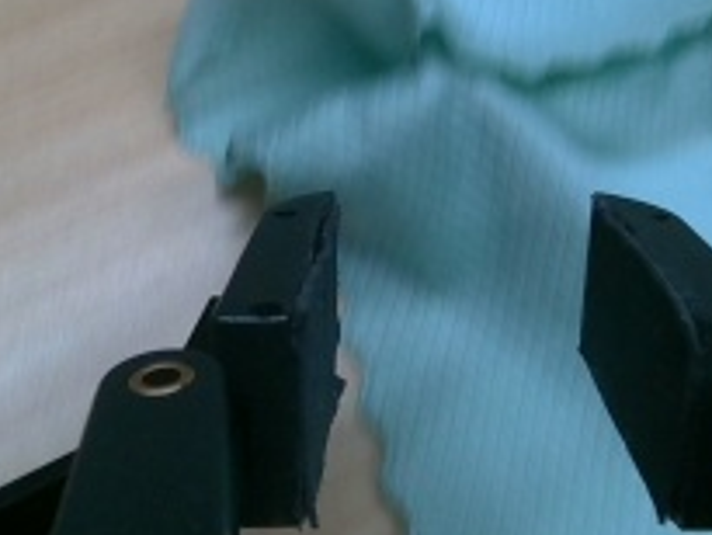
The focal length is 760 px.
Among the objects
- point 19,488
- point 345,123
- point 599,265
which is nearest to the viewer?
point 19,488

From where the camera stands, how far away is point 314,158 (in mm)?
129

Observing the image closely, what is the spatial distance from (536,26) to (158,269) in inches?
3.60

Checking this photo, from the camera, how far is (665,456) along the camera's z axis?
78 millimetres

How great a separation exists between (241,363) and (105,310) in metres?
0.075

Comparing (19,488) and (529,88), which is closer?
(19,488)

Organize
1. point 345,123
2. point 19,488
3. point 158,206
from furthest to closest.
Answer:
point 158,206, point 345,123, point 19,488

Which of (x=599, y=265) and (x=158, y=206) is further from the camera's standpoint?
(x=158, y=206)

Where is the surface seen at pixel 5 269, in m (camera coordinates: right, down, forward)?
(-0.065, 0.000, 0.143)

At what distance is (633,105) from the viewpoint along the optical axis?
165 millimetres

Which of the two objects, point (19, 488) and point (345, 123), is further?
point (345, 123)

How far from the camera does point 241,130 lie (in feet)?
0.514

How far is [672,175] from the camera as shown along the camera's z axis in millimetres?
163

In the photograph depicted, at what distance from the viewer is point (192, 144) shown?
0.157 meters

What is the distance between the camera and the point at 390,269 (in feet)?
0.484

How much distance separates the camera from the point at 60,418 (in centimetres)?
13.4

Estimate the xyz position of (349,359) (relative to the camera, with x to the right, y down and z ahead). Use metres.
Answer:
(-0.001, 0.017, 0.143)

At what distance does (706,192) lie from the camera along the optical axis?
0.163 m

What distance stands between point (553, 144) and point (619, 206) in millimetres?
34

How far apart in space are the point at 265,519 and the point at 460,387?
0.228ft

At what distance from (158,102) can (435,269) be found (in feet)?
0.226

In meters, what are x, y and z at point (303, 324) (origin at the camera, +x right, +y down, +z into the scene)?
(-0.005, 0.006, 0.078)
